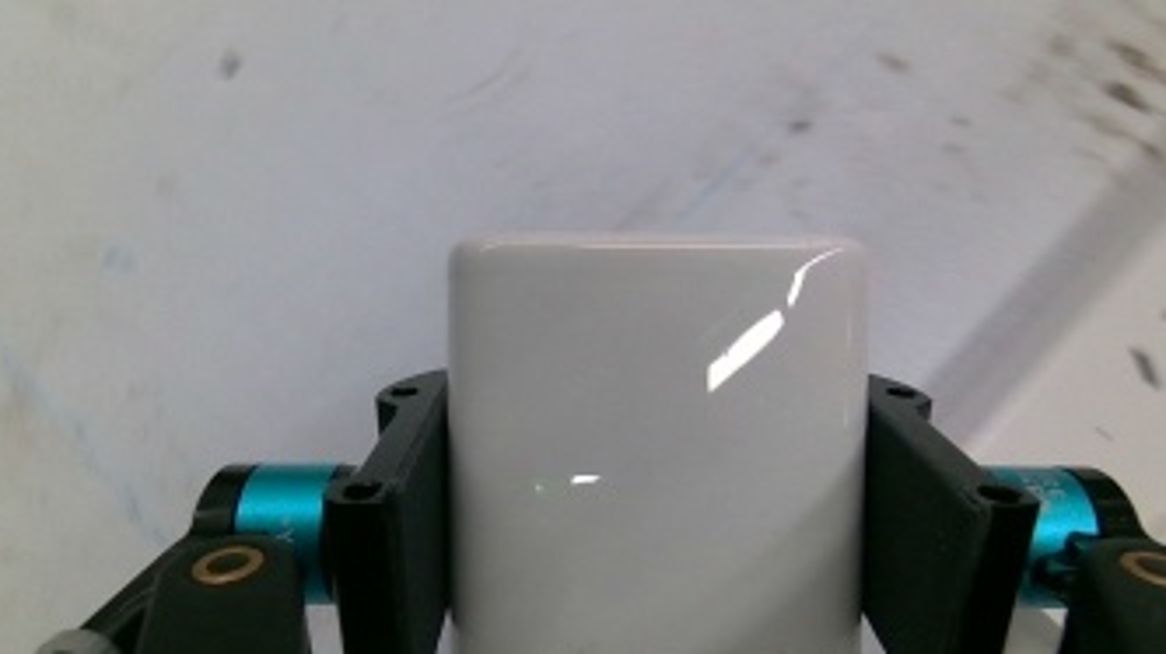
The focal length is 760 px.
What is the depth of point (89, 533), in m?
0.174
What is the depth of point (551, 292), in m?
0.087
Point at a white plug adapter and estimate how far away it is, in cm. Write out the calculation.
Pixel: (656, 358)
Opposite edges: (453, 461), (859, 461)
Apparent span = 859 − 453 = 406 px
Physical span ≈ 4.8 cm
Distance = focal length × physical span / apparent span = 760 × 4.8 / 406 = 9.0 cm
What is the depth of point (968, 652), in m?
0.075
